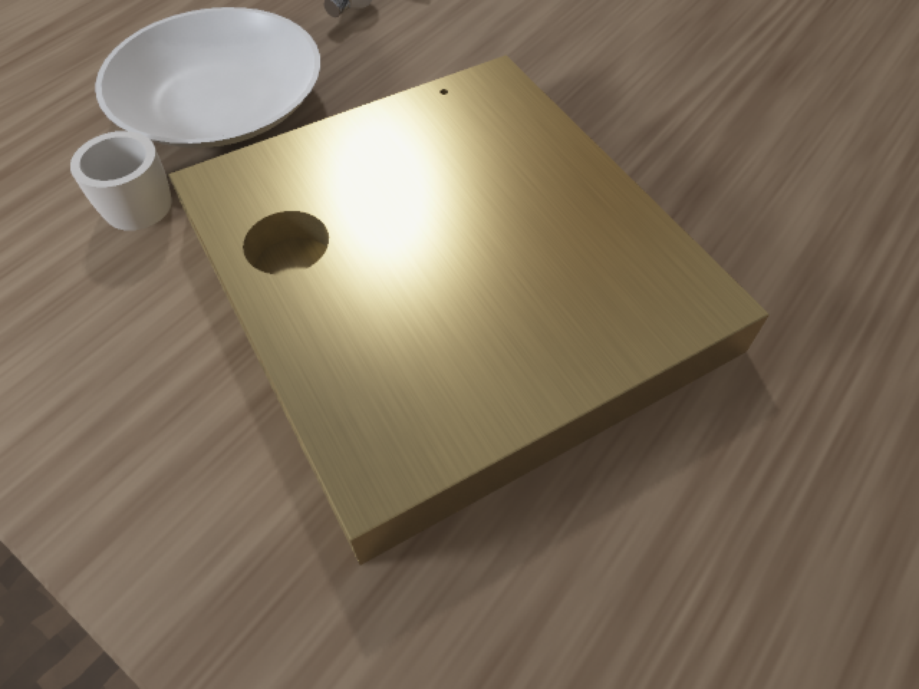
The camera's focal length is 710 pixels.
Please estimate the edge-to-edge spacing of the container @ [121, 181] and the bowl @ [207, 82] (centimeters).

0.6

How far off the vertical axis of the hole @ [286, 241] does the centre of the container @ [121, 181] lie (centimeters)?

9.8

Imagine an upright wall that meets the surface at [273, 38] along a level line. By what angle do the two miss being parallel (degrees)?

46

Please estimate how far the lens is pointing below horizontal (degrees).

56

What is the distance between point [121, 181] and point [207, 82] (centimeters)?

11.2

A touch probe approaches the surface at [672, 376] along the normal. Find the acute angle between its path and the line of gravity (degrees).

90

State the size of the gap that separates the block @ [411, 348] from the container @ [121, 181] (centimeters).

0.7

